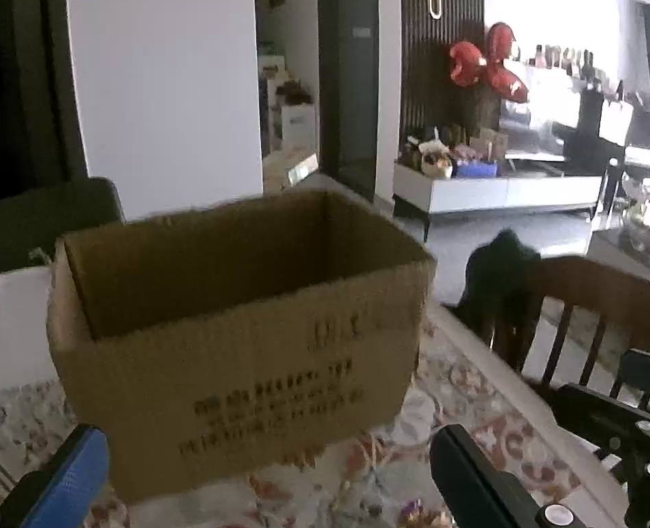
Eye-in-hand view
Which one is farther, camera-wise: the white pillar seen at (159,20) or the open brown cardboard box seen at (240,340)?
The white pillar, it's more distant.
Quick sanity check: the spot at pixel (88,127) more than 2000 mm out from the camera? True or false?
False
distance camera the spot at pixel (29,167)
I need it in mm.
1241 mm from the camera.
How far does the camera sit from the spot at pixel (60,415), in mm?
Estimated at 305 mm.
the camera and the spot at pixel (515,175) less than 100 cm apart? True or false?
False
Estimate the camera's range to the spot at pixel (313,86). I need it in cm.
Depth: 349.4 cm.
